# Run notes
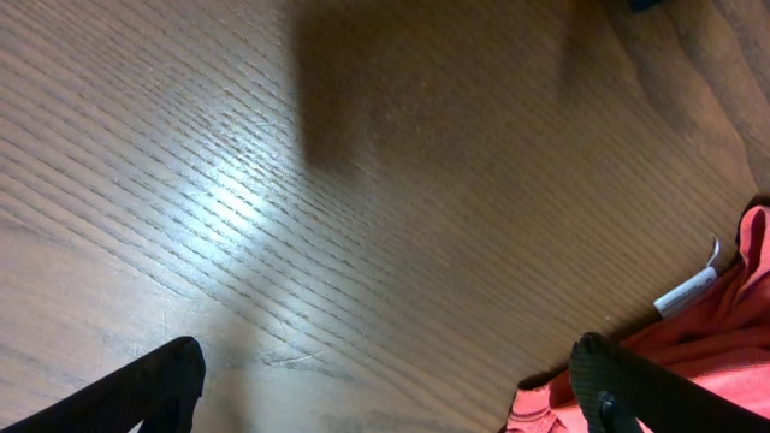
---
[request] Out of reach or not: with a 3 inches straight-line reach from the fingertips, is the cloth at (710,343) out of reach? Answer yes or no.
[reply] yes
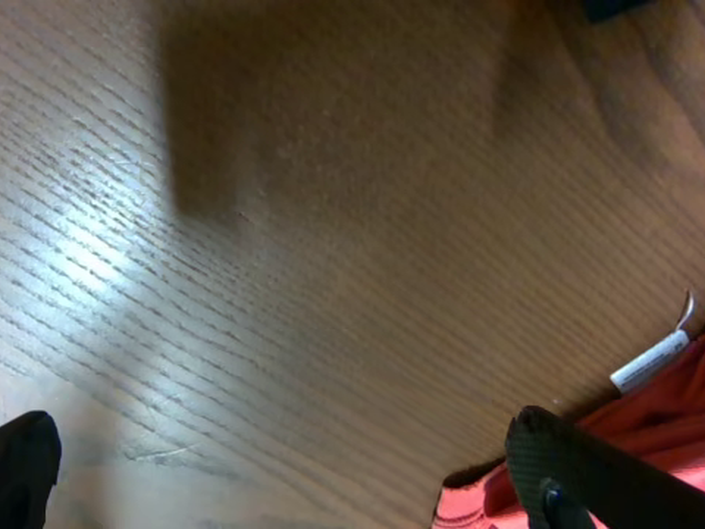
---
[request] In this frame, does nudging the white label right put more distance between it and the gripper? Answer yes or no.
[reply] yes
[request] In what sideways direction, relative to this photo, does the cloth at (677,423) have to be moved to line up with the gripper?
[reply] left
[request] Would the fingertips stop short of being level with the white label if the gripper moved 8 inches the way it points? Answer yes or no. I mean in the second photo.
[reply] no
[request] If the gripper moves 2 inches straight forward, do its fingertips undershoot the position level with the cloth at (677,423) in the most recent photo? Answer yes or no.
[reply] yes
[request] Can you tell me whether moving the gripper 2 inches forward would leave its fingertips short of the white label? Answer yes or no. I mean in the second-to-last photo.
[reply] yes
